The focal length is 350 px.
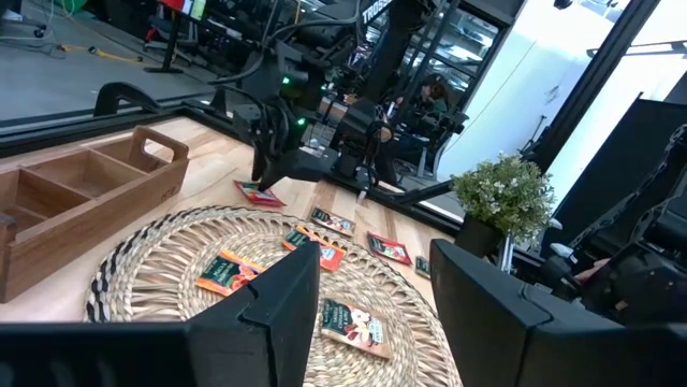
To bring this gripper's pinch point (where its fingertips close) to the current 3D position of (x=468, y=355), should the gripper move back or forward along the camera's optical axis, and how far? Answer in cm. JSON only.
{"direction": "back", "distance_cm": 2.8}

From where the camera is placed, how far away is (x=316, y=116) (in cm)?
51.9

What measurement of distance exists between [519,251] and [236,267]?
0.667m

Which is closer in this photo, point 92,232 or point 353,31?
point 92,232

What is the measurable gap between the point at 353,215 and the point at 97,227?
15.95 inches

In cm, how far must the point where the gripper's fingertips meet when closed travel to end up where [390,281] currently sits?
37.5

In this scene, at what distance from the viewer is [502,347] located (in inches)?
2.65

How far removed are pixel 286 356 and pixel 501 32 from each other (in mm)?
3691

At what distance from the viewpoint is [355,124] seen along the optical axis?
67.9cm

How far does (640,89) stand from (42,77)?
4.060 metres

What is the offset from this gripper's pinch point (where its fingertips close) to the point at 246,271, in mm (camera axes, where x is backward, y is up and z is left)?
(-244, -55, 111)

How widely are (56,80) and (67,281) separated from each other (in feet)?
10.030

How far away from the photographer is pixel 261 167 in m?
0.563

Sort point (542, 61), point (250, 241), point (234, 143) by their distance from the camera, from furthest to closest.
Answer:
1. point (542, 61)
2. point (234, 143)
3. point (250, 241)

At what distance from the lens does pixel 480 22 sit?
3.104m

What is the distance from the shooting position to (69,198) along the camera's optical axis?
29.3 cm

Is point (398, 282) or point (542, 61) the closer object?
point (398, 282)

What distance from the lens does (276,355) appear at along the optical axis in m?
0.064

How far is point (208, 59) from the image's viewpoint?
12.478 ft

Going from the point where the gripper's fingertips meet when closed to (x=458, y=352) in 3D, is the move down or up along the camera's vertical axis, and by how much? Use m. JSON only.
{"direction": "down", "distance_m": 0.019}

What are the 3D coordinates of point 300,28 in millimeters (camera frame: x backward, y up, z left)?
(-468, 229, 61)

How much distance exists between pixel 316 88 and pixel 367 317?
0.303 metres

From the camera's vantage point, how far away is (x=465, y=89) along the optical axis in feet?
10.722

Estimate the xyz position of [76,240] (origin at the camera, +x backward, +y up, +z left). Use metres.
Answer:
(-0.283, -0.034, 0.221)

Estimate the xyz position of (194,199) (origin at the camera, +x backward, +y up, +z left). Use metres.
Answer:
(-0.453, -0.002, 0.197)

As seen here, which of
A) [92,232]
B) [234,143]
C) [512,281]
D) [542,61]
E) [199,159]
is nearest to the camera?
[512,281]

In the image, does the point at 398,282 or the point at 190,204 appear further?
the point at 398,282
